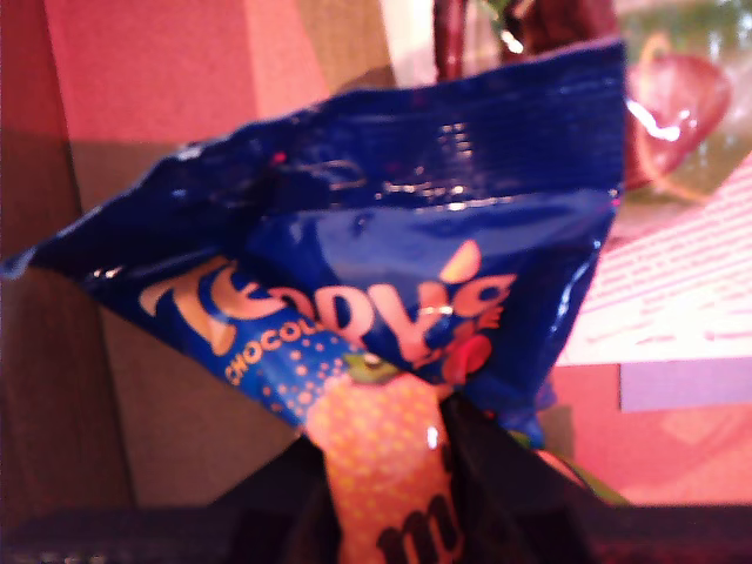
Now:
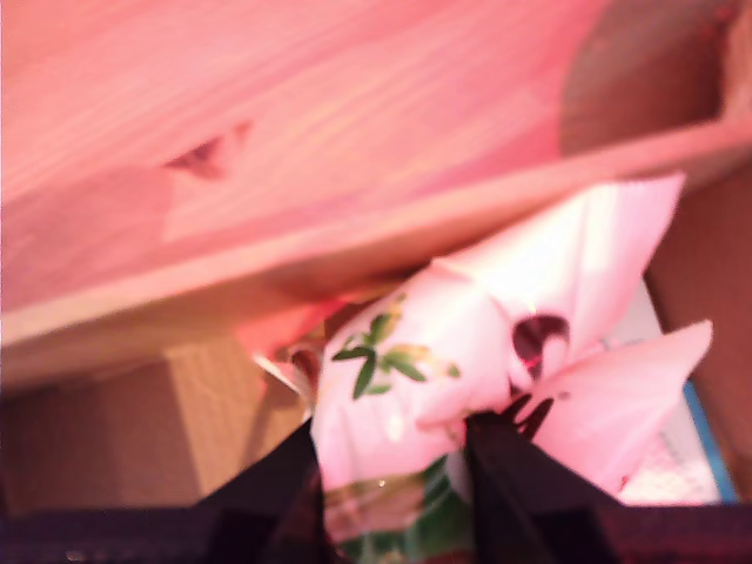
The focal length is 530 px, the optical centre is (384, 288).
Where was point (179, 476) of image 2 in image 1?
[245, 69]
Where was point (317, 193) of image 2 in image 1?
out of view
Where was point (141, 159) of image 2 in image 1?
out of view
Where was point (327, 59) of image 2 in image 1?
out of view
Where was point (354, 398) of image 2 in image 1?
moved
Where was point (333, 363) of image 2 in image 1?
moved
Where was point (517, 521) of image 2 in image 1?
on the gripper
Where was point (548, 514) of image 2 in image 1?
on the gripper
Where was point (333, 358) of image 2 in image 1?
moved
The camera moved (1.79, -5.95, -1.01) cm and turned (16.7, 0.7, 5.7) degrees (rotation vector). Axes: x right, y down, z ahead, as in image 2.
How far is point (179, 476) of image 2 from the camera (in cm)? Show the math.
Match in image 1: (245, 69)
Lens distortion: small
With the camera's turn undone = (245, 69) rotated by (-16.7, -0.7, -5.7) degrees = (235, 248)
Shift in y = 248 - 476 = -228 px
Pixels from centre = 248 - 288 = -40 px
Depth = (focal length · move down - pixels from centre · move ahead) / shift = (530 · (-5.95) - (-40) · (-1.01)) / (-228) = (-3153.5 - 40.4) / (-228) = -3193.9 / (-228) = 14.0 cm
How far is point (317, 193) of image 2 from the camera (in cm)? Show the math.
Match in image 1: out of view, so can't triangulate
Depth by eye ≈ 15.7 cm
